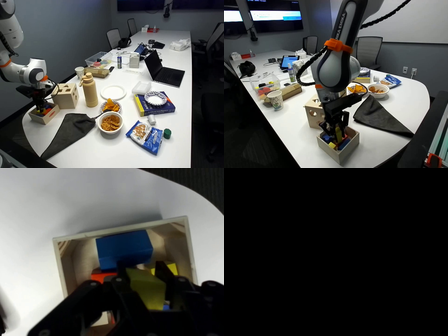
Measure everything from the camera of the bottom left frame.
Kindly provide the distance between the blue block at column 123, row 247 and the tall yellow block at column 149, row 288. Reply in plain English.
The tall yellow block at column 149, row 288 lies at a distance from the blue block at column 123, row 247 of about 6.4 centimeters.
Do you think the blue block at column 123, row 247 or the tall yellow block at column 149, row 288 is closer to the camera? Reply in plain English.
Of the blue block at column 123, row 247 and the tall yellow block at column 149, row 288, the lower depth value goes to the tall yellow block.
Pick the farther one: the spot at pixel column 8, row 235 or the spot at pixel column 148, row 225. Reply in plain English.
Between the spot at pixel column 8, row 235 and the spot at pixel column 148, row 225, the greater distance from the camera belongs to the spot at pixel column 8, row 235.
